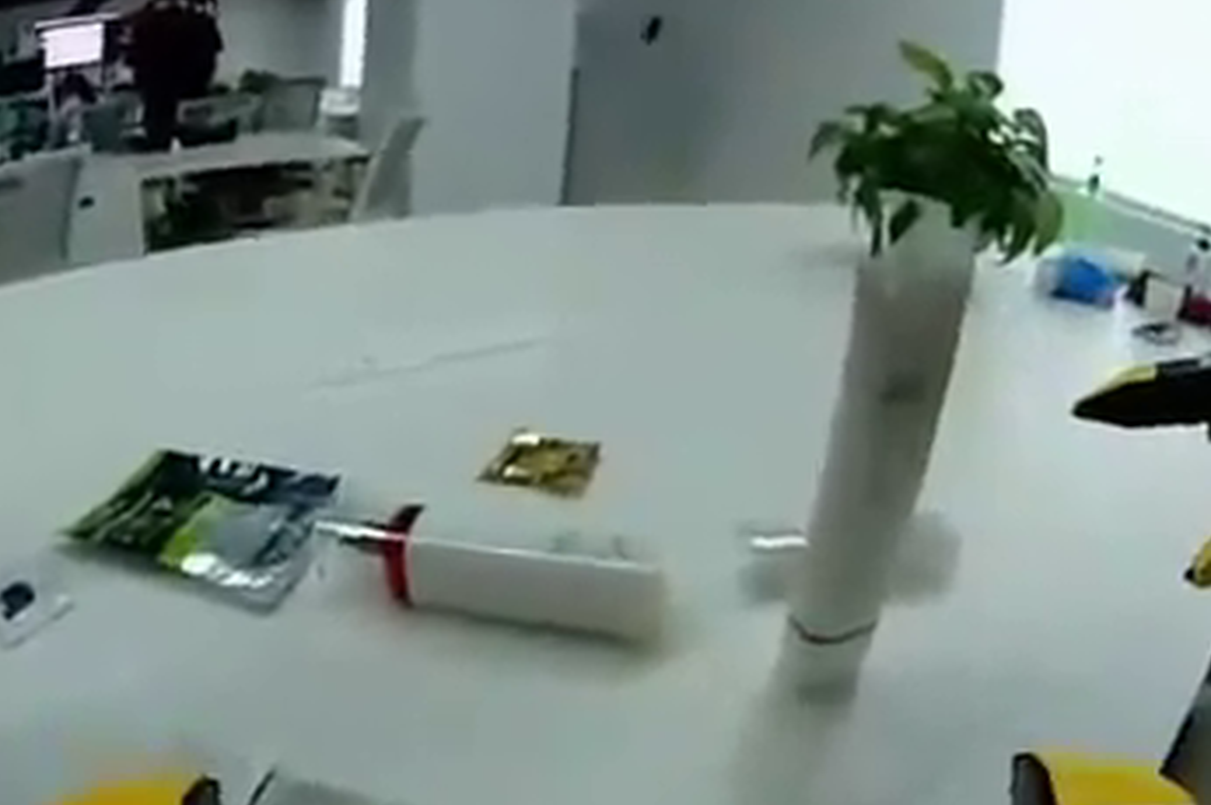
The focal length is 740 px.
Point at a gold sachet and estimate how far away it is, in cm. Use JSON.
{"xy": [540, 463], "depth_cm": 46.9}
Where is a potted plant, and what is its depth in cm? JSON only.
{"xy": [946, 152], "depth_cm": 90.8}
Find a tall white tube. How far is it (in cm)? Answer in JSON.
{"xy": [866, 449], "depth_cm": 25.1}
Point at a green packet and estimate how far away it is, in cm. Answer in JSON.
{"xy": [204, 523], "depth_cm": 36.9}
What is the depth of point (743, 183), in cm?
319.0
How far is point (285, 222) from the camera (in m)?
3.27
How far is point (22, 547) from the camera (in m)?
0.33
